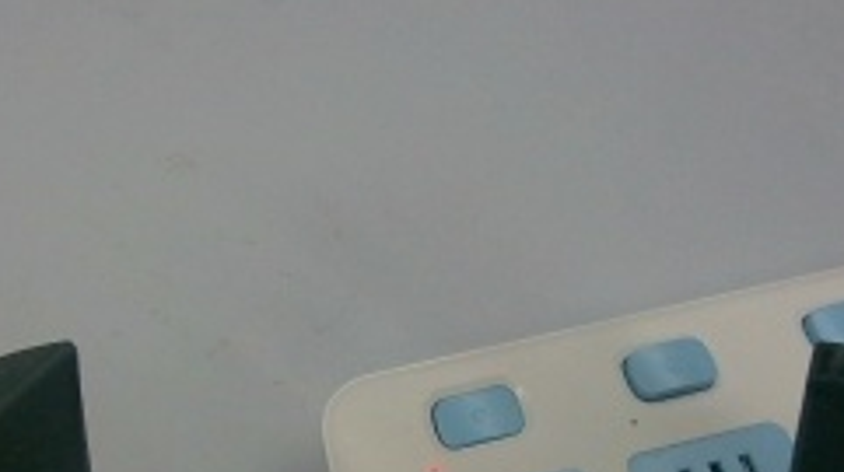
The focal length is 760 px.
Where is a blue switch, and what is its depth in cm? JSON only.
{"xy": [478, 417], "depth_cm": 15.7}
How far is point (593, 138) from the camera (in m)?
0.235
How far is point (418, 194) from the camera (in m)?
0.226
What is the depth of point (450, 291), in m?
0.208
